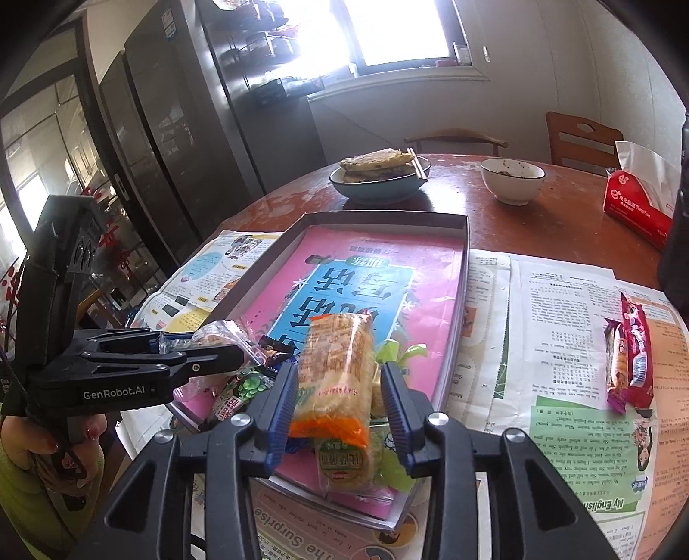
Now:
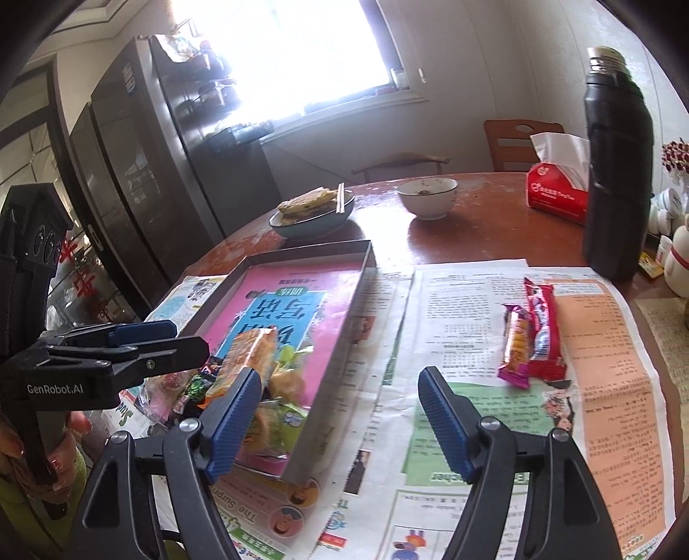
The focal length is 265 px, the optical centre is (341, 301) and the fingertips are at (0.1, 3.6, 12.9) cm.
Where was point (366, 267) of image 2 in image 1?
[468, 247]
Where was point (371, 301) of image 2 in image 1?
[468, 289]
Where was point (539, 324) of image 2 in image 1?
[636, 347]
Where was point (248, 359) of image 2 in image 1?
[349, 363]
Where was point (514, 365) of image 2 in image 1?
[619, 389]
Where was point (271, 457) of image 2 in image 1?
[371, 496]
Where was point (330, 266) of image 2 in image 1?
[414, 239]
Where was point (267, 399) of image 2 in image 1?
[373, 420]
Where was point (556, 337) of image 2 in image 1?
[650, 364]
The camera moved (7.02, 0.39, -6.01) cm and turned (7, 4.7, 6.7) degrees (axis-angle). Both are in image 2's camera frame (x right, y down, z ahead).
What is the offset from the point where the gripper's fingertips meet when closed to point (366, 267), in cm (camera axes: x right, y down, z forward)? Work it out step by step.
In image 1: (468, 247)
Lens distortion: too large to triangulate
Depth by eye ≈ 31.0 cm
Right of the camera = (x - centre x) * depth / focal length = (366 - 341) * 31.0 / 265 = 2.9 cm
Down from the camera = (y - centre y) * depth / focal length = (267 - 301) * 31.0 / 265 = -4.0 cm
Offset = (right, down, depth) - fingertips = (2.9, -4.0, 31.0) - (0.1, 3.6, 12.9) = (2.8, -7.6, 18.1) cm
Between the fingers? no
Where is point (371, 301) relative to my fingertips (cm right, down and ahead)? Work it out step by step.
In image 1: (468, 289)
Lens distortion: too large to triangulate
Depth by eye ≈ 31.1 cm
Right of the camera = (x - centre x) * depth / focal length = (371 - 341) * 31.1 / 265 = 3.5 cm
Down from the camera = (y - centre y) * depth / focal length = (301 - 301) * 31.1 / 265 = 0.0 cm
Offset = (right, down, depth) - fingertips = (3.5, 0.0, 31.1) - (0.1, 3.6, 12.9) = (3.4, -3.6, 18.2) cm
Between the fingers? no
